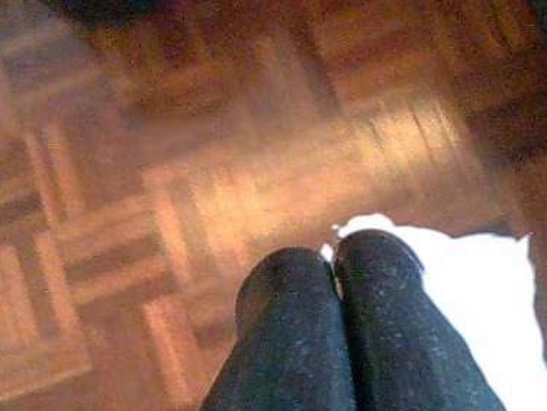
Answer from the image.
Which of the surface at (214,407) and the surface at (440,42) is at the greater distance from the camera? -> The surface at (440,42)
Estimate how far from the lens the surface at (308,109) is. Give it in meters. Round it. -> Roughly 0.70 metres
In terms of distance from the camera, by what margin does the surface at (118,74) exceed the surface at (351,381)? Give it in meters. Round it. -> Roughly 0.69 metres
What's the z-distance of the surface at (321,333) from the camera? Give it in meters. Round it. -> Roughly 0.06 metres
